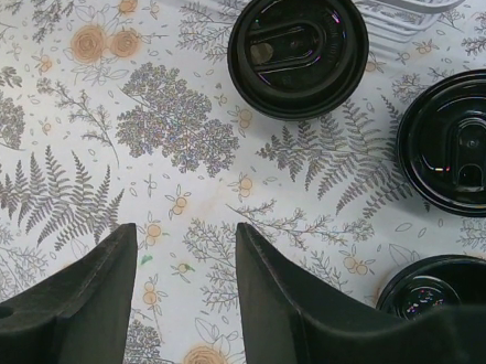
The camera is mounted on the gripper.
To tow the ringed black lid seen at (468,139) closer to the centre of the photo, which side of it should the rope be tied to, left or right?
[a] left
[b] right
a

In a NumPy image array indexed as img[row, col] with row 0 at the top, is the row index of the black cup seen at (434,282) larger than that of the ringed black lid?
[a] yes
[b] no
a

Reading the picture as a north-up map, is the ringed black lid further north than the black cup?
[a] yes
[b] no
a

